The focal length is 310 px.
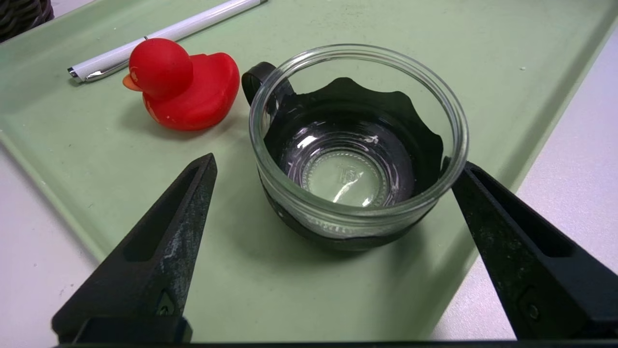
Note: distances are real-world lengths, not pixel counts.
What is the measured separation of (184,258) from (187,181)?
0.026 metres

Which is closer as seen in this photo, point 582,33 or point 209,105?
point 209,105

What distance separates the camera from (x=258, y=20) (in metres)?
0.215

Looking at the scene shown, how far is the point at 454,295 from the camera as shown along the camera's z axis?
12.3 cm

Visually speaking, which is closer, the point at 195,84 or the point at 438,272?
the point at 438,272

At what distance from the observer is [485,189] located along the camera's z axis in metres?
0.098

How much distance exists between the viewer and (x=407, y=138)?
135mm

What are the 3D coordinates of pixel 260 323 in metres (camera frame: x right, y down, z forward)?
(-0.018, 0.057, 0.119)

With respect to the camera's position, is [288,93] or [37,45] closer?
[288,93]

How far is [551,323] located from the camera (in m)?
0.069

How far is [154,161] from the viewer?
15.6 centimetres

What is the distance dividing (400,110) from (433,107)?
0.016m

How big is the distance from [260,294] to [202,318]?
0.077ft

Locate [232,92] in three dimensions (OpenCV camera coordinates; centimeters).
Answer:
(-3.9, -4.3, 16.2)

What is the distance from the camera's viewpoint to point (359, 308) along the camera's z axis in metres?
0.122

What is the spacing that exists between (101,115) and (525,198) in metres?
0.225

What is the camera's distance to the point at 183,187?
3.85 inches

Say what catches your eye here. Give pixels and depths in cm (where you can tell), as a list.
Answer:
- clear glass cup (348, 212)
- red duck (189, 87): 15.0 cm
